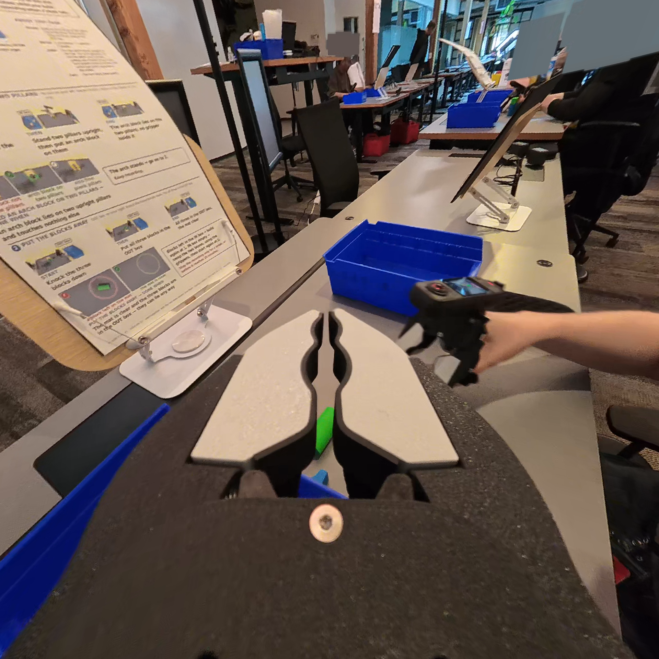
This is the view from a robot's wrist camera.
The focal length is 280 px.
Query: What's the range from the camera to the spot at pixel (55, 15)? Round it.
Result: 35 cm
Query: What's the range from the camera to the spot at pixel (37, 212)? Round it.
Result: 31 cm
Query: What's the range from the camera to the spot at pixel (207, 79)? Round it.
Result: 443 cm
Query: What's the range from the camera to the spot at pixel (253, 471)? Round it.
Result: 6 cm
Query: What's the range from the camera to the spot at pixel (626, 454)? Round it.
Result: 86 cm
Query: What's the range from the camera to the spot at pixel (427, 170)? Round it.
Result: 144 cm
